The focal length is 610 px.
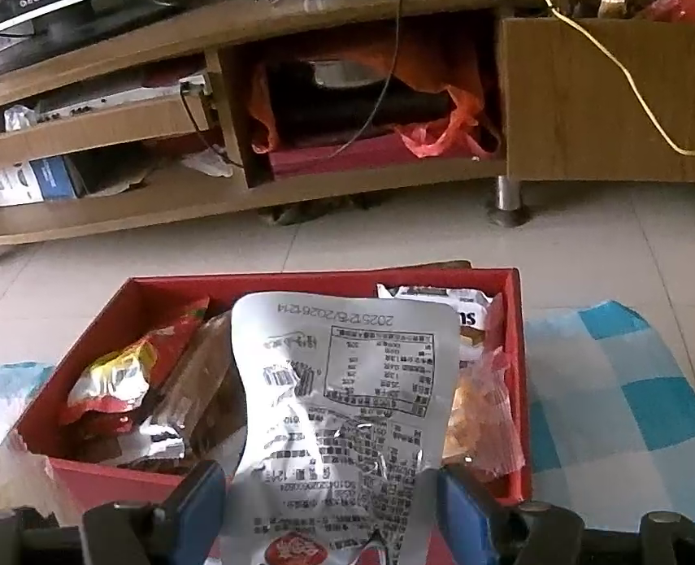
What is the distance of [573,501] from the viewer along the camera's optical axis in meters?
0.298

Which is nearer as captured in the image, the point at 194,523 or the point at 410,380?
the point at 194,523

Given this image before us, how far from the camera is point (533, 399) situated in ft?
1.194

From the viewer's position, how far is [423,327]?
0.158m

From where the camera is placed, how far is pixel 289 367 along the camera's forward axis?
0.482 feet

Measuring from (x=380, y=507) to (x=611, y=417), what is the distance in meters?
0.259

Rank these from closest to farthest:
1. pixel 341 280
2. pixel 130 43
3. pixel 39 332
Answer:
1. pixel 341 280
2. pixel 130 43
3. pixel 39 332

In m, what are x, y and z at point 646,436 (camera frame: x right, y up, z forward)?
(0.179, -0.088, 0.322)

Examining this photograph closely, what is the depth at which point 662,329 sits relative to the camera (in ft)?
2.412

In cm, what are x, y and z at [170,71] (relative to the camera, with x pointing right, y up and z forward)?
(-25.6, 31.4, 82.9)

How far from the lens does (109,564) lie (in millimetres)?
70

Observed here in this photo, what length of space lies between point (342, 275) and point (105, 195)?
76.8 cm

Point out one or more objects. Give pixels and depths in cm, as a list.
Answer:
- silver pouch (339, 437): 13.6 cm
- red box (514, 372): 29.9 cm

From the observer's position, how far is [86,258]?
1089mm

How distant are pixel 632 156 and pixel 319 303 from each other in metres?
0.738

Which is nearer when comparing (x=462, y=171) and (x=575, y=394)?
(x=575, y=394)

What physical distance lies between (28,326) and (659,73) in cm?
105.3

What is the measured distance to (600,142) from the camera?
755 millimetres
